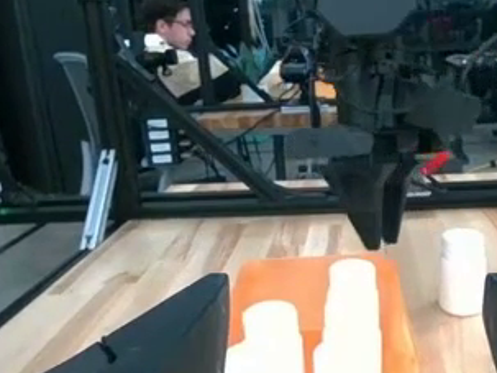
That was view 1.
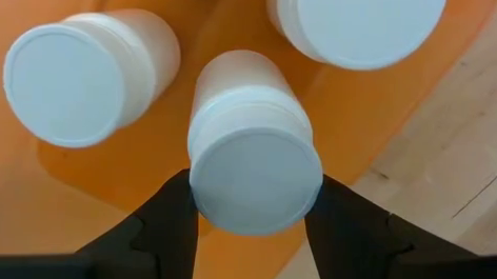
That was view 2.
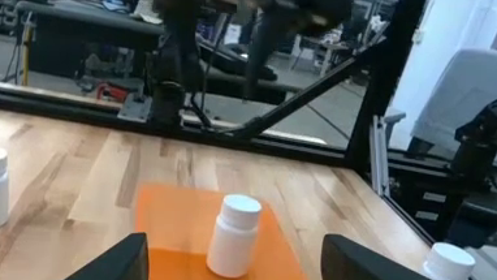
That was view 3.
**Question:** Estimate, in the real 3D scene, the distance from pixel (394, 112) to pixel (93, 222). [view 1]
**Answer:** My estimate is 19.1 in.

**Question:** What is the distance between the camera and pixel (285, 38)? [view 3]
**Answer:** I'd say 13.8 in.

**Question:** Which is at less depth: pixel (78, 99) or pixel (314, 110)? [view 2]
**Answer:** Pixel (78, 99) is the nearer one.

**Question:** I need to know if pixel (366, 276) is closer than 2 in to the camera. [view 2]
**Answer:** No

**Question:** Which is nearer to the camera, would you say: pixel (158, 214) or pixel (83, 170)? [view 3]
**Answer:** The nearer one is pixel (158, 214).

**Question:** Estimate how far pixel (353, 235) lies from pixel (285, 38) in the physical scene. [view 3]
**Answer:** Looks like 11.8 in.

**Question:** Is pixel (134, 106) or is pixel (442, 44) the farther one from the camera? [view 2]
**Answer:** Pixel (442, 44) lies farther out.

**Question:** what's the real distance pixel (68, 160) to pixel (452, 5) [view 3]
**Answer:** Somewhere around 136.6 in.

